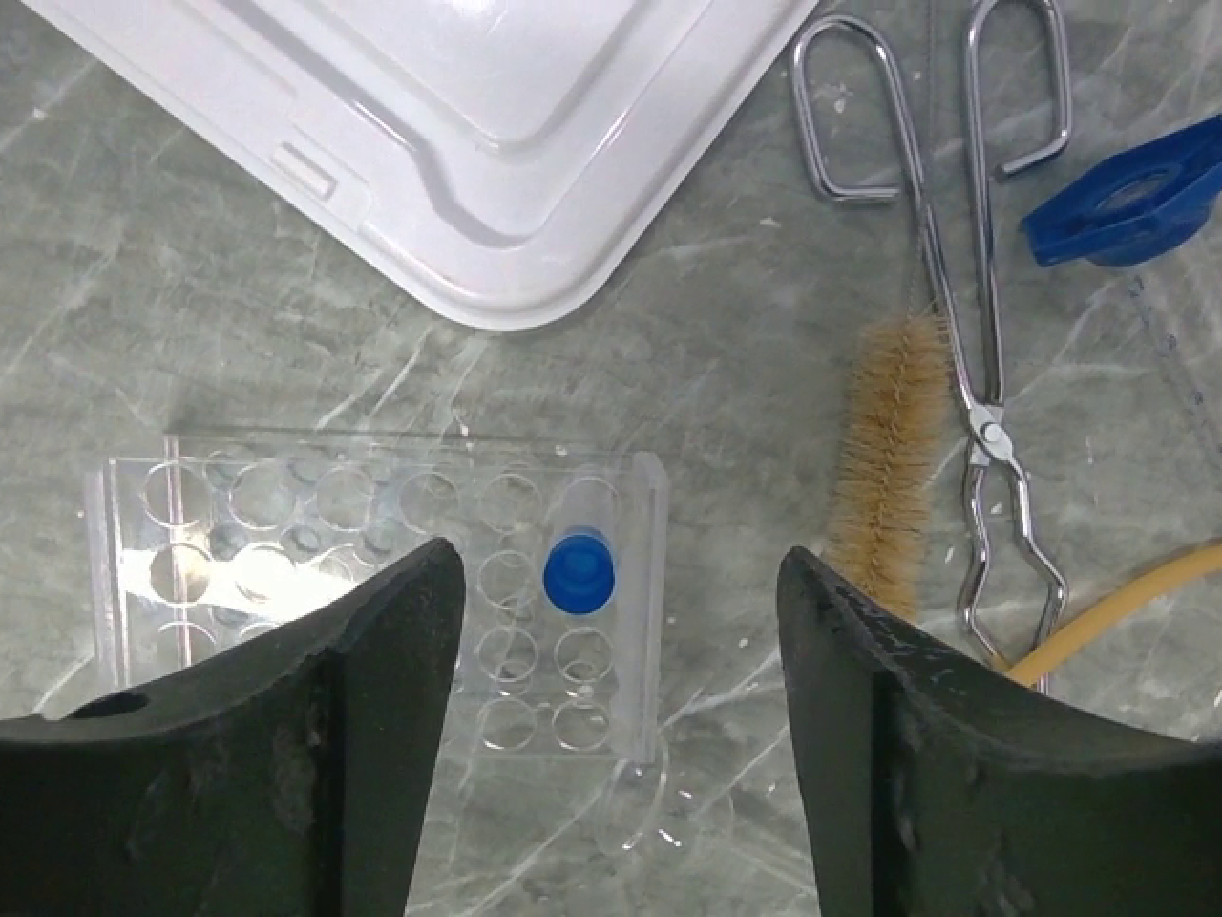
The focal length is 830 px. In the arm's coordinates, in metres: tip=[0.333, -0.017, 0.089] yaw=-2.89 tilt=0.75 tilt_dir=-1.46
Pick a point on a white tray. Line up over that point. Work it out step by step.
White tray: pixel (484, 132)
Spot straight below the gripper: (592, 483)
Gap right in the image ≈ -0.027 m
Gap up in the image ≈ 0.088 m
Image right, in the arm's axes = (cos(yaw), sin(yaw)) = (cos(-2.89), sin(-2.89)) = (-0.969, -0.249)
Image up, in the arm's axes = (-sin(yaw), cos(yaw)) = (0.249, -0.969)
Move = gap right × image right + gap up × image up = -0.027 × (-0.969, -0.249) + 0.088 × (0.249, -0.969) = (0.048, -0.079) m
Goal = tip + move = (0.333, -0.017) + (0.048, -0.079) = (0.381, -0.096) m
Length of the move = √(0.048² + (-0.079)²) = 0.092 m
Lined up before moving (within 0.02 m)? 0.092 ≥ 0.02, so no
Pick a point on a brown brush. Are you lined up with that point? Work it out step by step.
Brown brush: pixel (900, 377)
Spot straight below the gripper: (592, 483)
Gap right in the image ≈ 0.080 m
Gap up in the image ≈ 0.030 m
Image right, in the arm's axes = (cos(yaw), sin(yaw)) = (cos(-2.89), sin(-2.89)) = (-0.969, -0.249)
Image up, in the arm's axes = (-sin(yaw), cos(yaw)) = (0.249, -0.969)
Move = gap right × image right + gap up × image up = 0.080 × (-0.969, -0.249) + 0.030 × (0.249, -0.969) = (-0.070, -0.049) m
Goal = tip + move = (0.333, -0.017) + (-0.070, -0.049) = (0.263, -0.066) m
Length of the move = √((-0.070)² + (-0.049)²) = 0.085 m
Lined up (within 0.02 m)? 0.085 ≥ 0.02, so no
